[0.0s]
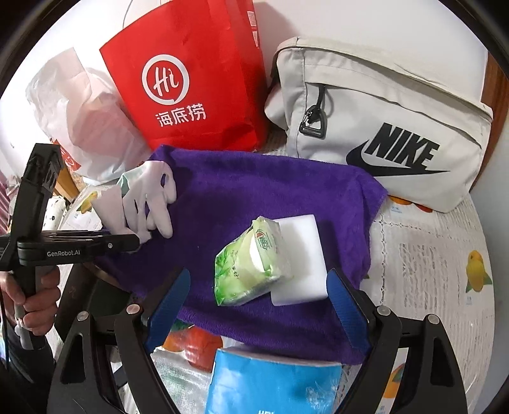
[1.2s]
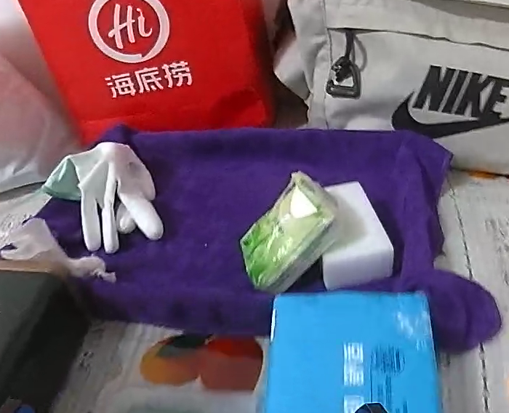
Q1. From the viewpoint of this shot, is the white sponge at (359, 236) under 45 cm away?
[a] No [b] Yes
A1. b

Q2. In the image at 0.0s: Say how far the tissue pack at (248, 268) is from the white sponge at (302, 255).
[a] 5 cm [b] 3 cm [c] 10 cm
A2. a

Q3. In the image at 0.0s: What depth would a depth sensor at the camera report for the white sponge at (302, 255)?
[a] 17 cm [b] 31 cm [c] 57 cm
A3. a

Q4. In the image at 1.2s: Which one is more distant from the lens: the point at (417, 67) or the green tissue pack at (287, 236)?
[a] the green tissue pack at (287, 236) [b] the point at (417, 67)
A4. b

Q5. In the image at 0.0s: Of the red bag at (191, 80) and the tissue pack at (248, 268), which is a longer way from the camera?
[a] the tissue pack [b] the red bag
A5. b

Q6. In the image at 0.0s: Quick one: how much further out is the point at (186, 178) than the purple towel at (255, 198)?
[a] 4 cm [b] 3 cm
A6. a

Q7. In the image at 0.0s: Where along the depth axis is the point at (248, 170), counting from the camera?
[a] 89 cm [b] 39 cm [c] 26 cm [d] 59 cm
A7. c

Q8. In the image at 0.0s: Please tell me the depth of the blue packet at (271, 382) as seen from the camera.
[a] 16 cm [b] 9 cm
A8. b

